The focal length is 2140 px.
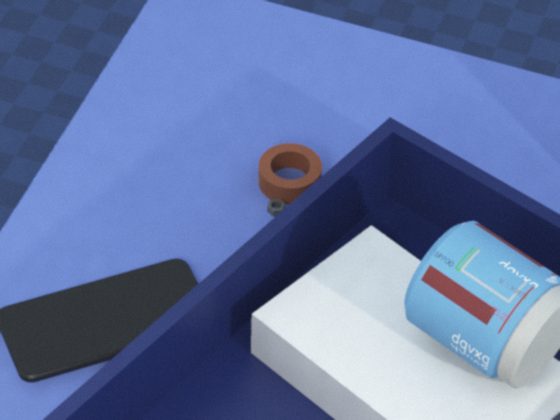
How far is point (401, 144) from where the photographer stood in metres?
1.66

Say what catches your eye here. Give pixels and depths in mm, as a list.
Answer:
- phone (90, 318): 1609 mm
- jar (486, 304): 1472 mm

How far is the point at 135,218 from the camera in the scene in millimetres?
1692

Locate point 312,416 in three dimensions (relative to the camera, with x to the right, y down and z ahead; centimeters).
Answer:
(2.4, 15.0, 155.8)

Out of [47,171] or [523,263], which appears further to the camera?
[47,171]

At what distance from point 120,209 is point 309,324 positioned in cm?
22.1

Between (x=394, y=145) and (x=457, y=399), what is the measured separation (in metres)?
0.24

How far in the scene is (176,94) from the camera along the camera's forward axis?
1.79 meters

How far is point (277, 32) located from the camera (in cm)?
184.7

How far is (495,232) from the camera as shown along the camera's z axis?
1.65 metres

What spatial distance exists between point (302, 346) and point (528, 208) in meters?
0.21

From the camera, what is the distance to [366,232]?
162.2 cm

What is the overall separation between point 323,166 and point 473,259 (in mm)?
279

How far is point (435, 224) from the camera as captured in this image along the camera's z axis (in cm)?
169.2

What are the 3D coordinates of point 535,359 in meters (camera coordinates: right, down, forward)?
(0.179, 0.104, 1.497)

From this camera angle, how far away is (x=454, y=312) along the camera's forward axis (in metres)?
1.48

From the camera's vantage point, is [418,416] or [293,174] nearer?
[418,416]

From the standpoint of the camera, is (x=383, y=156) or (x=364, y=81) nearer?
(x=383, y=156)
